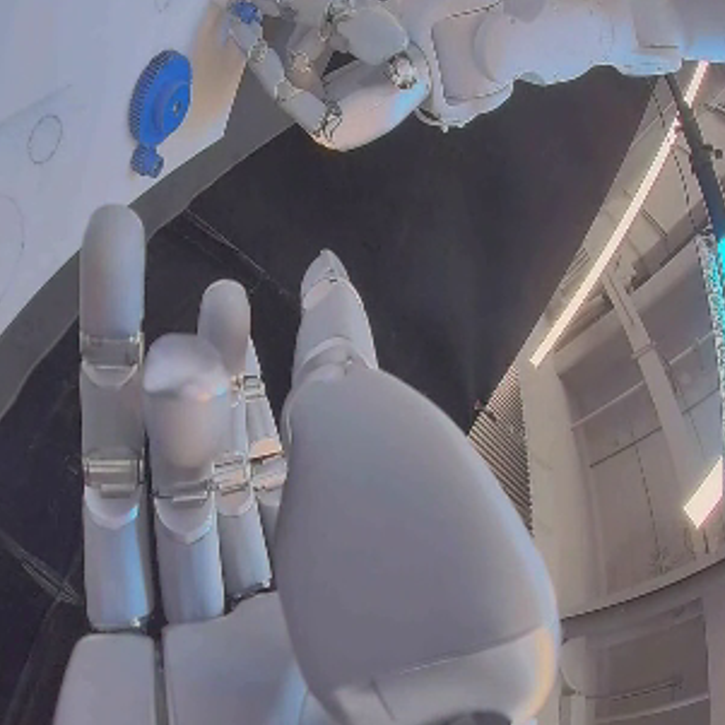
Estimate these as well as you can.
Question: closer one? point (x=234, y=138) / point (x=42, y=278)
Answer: Point (x=42, y=278).

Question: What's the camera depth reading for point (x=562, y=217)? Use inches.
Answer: About 37.6 inches.

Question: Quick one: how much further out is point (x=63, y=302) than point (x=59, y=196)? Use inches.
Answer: About 2.1 inches.

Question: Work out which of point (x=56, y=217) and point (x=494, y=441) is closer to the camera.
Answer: Point (x=56, y=217).

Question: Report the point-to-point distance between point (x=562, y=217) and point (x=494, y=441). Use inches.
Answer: About 38.5 inches.

